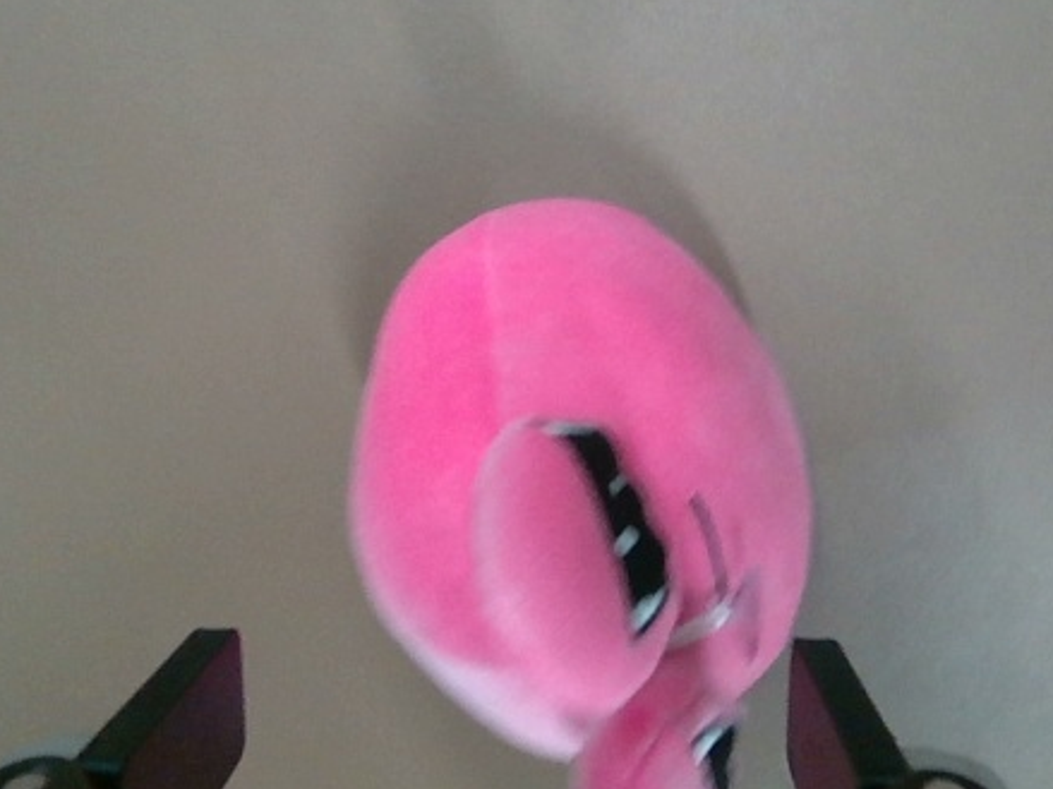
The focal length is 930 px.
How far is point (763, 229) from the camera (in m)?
0.34
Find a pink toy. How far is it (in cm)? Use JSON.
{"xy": [581, 512], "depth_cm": 19.1}
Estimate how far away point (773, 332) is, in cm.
35.5
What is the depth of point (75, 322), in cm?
38.7
